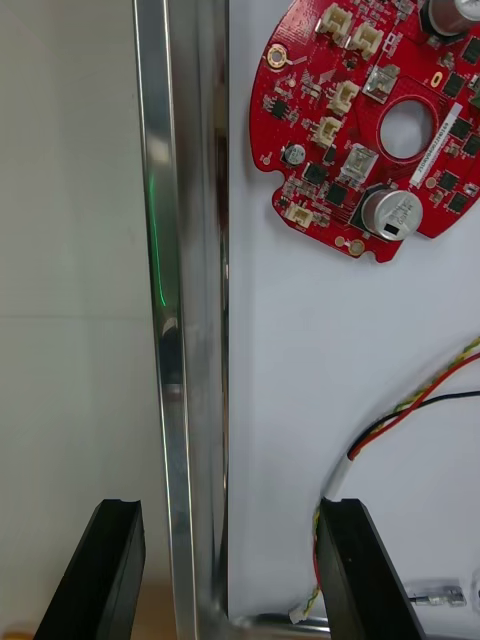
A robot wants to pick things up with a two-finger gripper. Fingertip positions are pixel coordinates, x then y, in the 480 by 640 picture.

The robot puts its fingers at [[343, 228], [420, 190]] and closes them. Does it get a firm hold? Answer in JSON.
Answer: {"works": true}

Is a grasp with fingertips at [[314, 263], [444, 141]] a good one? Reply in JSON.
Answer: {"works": true}

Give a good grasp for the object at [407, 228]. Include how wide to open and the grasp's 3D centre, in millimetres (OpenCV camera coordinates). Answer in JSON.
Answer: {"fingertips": [[362, 263], [403, 155]], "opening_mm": 38, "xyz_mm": [53, -38, 138]}

